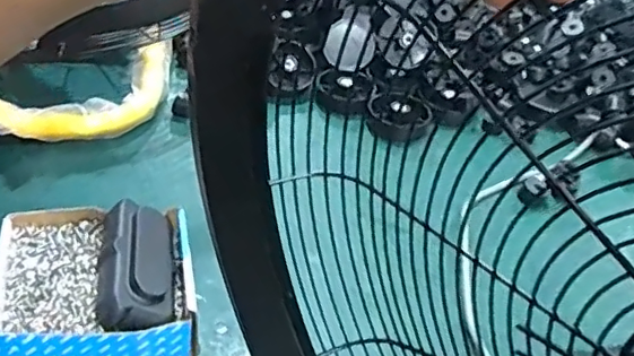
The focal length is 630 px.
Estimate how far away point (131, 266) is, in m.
0.42
